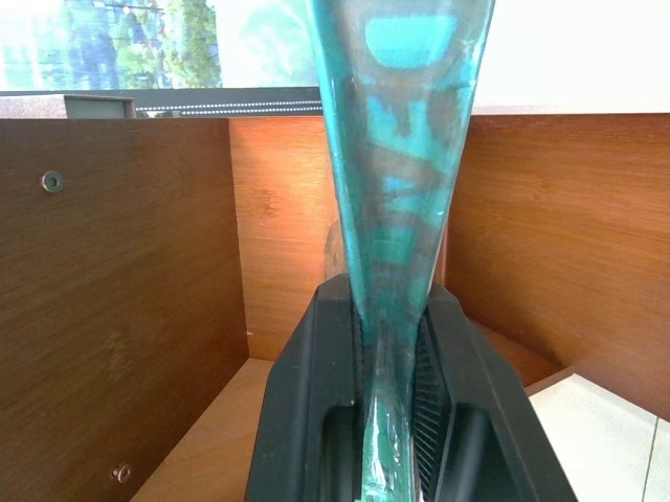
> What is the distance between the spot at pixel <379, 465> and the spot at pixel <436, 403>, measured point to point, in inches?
Approx. 1.1in.
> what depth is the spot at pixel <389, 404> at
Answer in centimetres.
Approx. 7.8cm.
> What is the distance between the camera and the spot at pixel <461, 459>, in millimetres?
Approx. 63mm.
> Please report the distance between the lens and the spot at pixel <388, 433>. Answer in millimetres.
Approx. 80mm.
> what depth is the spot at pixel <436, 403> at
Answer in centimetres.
Approx. 6.5cm.
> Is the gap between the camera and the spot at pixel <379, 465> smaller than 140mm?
Yes.
